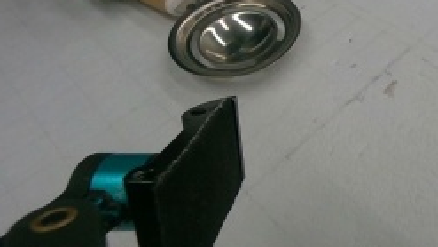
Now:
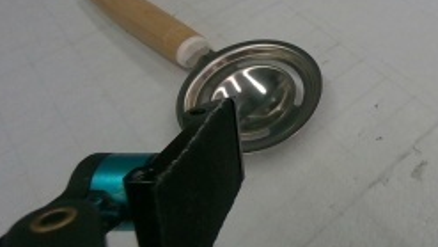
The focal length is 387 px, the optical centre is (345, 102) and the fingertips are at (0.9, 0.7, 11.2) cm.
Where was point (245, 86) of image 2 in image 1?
[233, 25]
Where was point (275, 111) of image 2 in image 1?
[260, 44]
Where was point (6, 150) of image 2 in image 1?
[9, 95]
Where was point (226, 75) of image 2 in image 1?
[212, 20]
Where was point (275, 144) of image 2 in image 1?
[261, 71]
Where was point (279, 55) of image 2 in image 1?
[262, 2]
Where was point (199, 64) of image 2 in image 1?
[186, 12]
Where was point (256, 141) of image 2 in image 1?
[244, 70]
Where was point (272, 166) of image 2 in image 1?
[259, 93]
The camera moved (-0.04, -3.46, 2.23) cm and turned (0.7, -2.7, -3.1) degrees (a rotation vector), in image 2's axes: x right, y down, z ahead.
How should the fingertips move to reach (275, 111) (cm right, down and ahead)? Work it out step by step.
Same point in image 1: (260, 44)
Lens distortion: small
With the camera's turn undone = (260, 44) rotated by (-0.7, 2.7, 3.1) degrees = (282, 45)
Shift in y = 45 - 111 = -66 px
Pixels from centre = 45 - 102 = -57 px
Depth = (focal length × move down - pixels from centre × move ahead) / shift = (387 × (-3.46) - (-57) × 2.23) / (-66) = (-1339.02 - (-127.11)) / (-66) = -1211.91 / (-66) = 18.4 cm
Right of the camera = (x - centre x) × depth / focal length = (275 - 345) × 18.4 / 387 = -3.3 cm
Down from the camera = (y - centre y) × depth / focal length = (111 - 102) × 18.4 / 387 = 0.4 cm
From the fingertips = (right, down, depth) - fingertips = (-3.3, 0.4, 18.4) - (0.9, 0.7, 11.2) = (-4.2, -0.3, 7.2) cm
Between the fingers? no
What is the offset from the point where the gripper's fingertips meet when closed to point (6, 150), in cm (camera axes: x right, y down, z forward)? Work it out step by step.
Same point in image 1: (9, 95)
Lens distortion: small
With the camera's turn undone = (9, 95) rotated by (-0.7, 2.7, 3.1) degrees = (41, 83)
Shift in y = 83 - 150 = -67 px
Pixels from centre = 83 - 102 = -19 px
Depth = (focal length × move down - pixels from centre × move ahead) / shift = (387 × (-3.46) - (-19) × 2.23) / (-67) = (-1339.02 - (-42.37)) / (-67) = -1296.65 / (-67) = 19.4 cm
Right of the camera ≈ -17.2 cm
Down from the camera ≈ 2.4 cm
From the fingertips = (right, down, depth) - fingertips = (-17.2, 2.4, 19.4) - (0.9, 0.7, 11.2) = (-18.1, 1.7, 8.2) cm
Between the fingers? no
